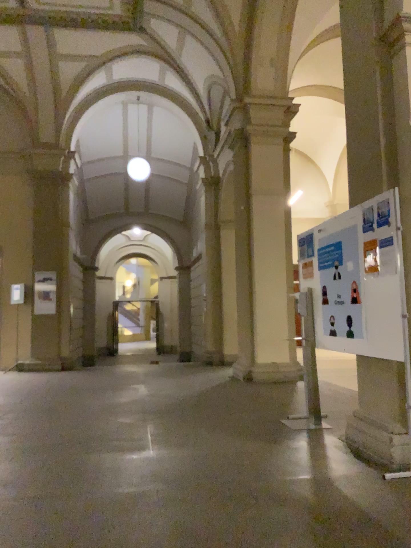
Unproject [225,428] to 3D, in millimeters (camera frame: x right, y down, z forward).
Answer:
(190, 1507, 4305)

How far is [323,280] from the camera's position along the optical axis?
4.35 metres

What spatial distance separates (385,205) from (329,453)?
192 centimetres

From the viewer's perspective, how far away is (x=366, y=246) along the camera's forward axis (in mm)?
3561

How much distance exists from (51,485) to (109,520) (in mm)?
682

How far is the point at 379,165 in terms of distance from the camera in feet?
11.5

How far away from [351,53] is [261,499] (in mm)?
3573

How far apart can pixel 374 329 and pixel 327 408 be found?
1.72 m

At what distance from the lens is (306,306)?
4871mm

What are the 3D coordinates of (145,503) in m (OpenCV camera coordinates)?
(-0.34, 1.36, 2.65)

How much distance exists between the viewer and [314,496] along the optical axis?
269cm

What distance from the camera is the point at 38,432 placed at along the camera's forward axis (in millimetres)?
4250

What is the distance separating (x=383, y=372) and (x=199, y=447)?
157 cm

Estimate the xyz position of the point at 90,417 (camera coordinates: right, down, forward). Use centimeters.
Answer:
(-120, 156, 478)

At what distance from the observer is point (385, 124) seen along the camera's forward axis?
3.52 meters

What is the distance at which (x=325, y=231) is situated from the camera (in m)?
4.28

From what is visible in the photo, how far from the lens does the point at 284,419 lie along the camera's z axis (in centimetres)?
461
